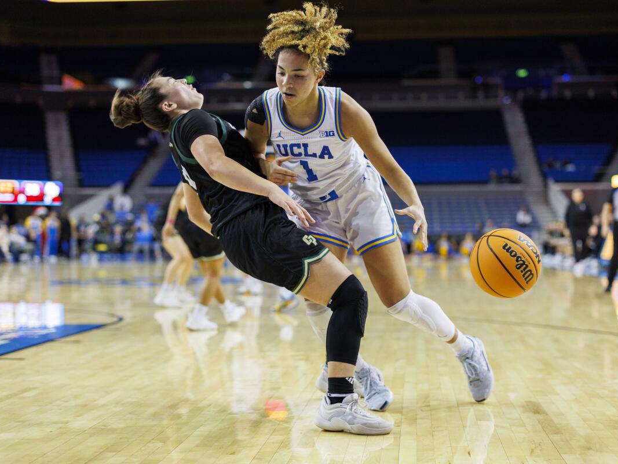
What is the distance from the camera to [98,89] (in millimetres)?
28593

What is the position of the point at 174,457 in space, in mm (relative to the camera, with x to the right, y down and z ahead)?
(-492, 821, 2341)

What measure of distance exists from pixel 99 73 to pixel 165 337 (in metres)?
26.2

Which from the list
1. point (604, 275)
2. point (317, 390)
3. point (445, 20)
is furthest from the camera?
point (445, 20)

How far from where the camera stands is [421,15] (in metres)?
26.8

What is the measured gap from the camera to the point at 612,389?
3.33 meters

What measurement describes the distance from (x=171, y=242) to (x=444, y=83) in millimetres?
22893

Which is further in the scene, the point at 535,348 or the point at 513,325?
the point at 513,325

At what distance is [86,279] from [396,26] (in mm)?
20191

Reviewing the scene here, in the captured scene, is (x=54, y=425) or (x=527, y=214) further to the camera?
(x=527, y=214)

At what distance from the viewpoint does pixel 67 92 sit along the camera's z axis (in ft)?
93.3

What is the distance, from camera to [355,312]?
104 inches

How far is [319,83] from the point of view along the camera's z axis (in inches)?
122

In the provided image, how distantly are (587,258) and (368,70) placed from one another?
16.8m

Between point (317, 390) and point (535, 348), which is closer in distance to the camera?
point (317, 390)

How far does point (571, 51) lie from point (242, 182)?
3034cm

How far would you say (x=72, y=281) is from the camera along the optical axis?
1149 centimetres

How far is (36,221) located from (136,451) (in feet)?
62.7

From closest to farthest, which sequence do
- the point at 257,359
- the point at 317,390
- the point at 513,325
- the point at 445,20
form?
the point at 317,390
the point at 257,359
the point at 513,325
the point at 445,20

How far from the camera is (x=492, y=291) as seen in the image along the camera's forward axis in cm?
344

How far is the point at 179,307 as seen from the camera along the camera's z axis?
7.63 metres

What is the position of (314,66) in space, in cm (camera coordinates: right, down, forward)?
(3, -72, 280)

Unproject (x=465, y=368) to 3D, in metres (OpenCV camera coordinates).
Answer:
(0.79, 0.69, 3.19)
